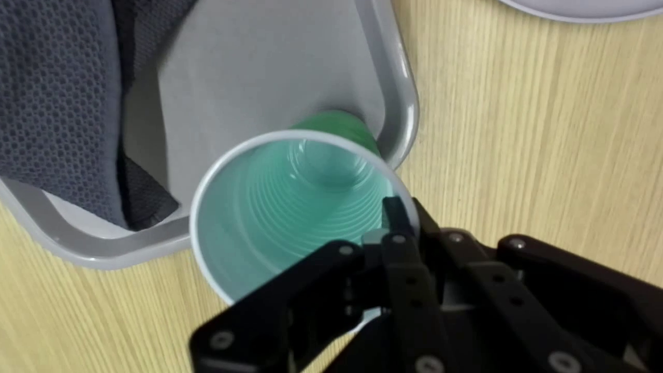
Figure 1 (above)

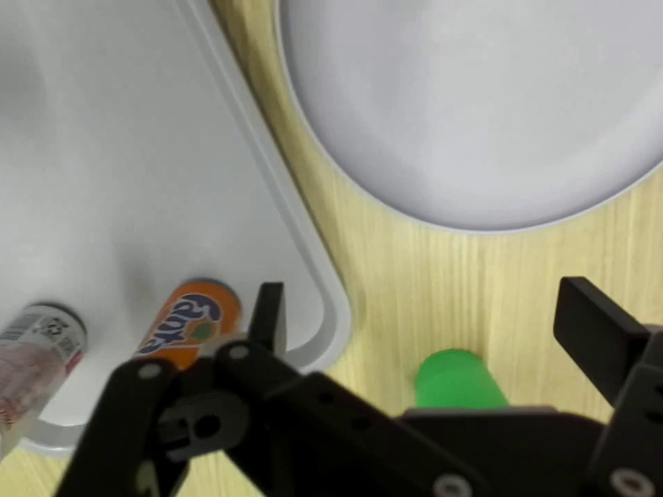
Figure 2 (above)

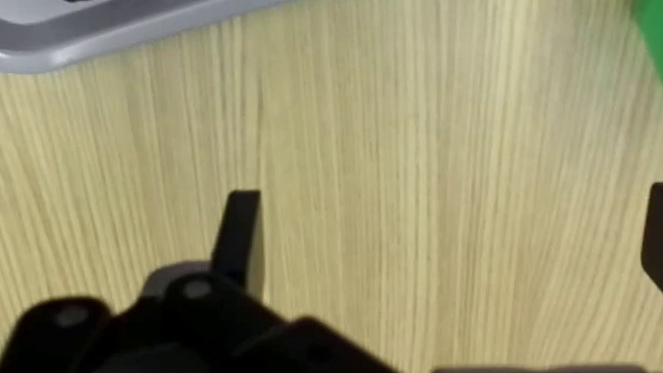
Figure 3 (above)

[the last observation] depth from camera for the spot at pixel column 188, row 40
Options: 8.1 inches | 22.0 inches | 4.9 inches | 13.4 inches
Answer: 13.4 inches
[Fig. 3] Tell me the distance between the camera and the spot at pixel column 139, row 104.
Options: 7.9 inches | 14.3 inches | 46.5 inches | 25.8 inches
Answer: 14.3 inches
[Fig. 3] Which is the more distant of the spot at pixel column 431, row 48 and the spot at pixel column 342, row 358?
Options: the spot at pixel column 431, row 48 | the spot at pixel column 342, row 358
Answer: the spot at pixel column 431, row 48
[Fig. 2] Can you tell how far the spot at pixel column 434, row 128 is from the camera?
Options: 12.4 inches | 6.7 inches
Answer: 12.4 inches
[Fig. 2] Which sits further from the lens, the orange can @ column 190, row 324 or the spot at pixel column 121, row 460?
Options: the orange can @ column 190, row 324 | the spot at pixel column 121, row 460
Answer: the orange can @ column 190, row 324
